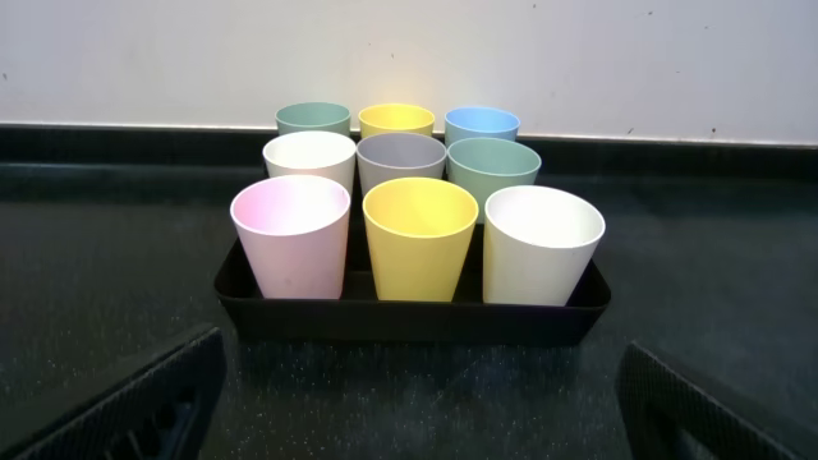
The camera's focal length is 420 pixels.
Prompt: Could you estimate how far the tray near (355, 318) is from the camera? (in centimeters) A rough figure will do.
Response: 27 cm.

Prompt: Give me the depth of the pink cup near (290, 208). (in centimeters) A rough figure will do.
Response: I'd say 29 cm.

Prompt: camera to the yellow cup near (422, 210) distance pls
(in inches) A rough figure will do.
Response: That's 12 in.

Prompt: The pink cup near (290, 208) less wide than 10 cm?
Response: Yep.

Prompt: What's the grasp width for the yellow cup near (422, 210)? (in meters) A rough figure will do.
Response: I'd put it at 0.06 m.

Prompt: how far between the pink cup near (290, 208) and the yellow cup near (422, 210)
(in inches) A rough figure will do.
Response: That's roughly 4 in.

